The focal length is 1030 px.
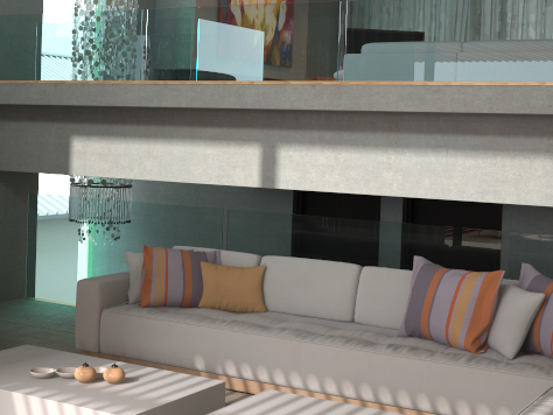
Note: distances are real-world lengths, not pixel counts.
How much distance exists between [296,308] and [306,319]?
0.42 ft

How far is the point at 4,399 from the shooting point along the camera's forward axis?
206 inches

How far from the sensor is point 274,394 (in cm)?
544

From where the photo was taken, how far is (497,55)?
666 centimetres

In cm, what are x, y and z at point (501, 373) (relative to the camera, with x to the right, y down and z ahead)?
(118, 87, 561)

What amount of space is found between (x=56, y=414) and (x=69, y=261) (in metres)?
4.15

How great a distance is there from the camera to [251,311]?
7.02 meters

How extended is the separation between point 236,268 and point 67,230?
259cm

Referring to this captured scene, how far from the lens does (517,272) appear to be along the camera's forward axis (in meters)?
7.28

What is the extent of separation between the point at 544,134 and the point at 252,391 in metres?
2.43

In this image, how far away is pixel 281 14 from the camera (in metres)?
7.35

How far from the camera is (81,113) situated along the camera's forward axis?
8359 millimetres

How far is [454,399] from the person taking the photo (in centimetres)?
572

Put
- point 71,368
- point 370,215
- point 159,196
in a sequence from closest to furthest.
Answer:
point 71,368 → point 370,215 → point 159,196

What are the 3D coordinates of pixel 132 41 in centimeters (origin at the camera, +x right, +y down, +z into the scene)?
(-113, -130, 798)

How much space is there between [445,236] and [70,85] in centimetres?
310

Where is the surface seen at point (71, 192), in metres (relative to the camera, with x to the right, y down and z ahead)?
(-1.94, -0.14, 9.63)

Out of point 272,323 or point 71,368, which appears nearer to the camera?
point 71,368

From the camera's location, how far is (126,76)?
8020 millimetres

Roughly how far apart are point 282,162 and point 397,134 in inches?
35.2

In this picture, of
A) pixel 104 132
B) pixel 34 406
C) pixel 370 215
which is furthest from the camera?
pixel 370 215

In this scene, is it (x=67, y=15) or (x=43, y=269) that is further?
(x=43, y=269)

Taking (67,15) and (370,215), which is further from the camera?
(370,215)
